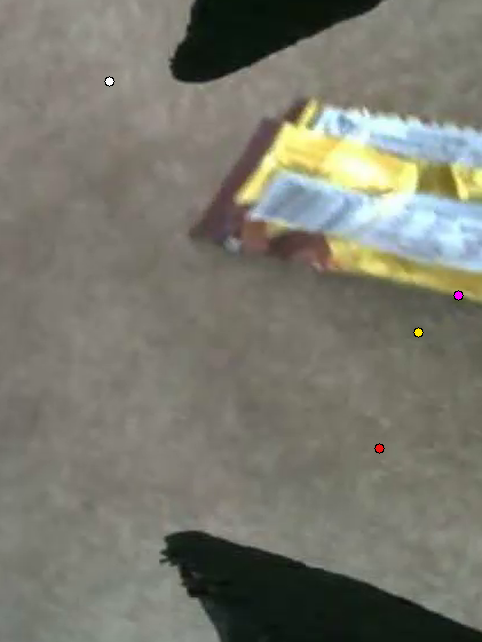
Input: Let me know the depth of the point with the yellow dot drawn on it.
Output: 0.236 meters
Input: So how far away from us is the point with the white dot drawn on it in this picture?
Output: 0.326 meters
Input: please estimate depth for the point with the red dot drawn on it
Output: 0.234 meters
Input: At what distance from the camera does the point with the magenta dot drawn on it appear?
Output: 0.233 meters
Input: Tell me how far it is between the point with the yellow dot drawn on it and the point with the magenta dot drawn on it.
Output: 0.019 meters
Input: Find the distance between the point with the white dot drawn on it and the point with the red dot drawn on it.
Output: 0.235 meters
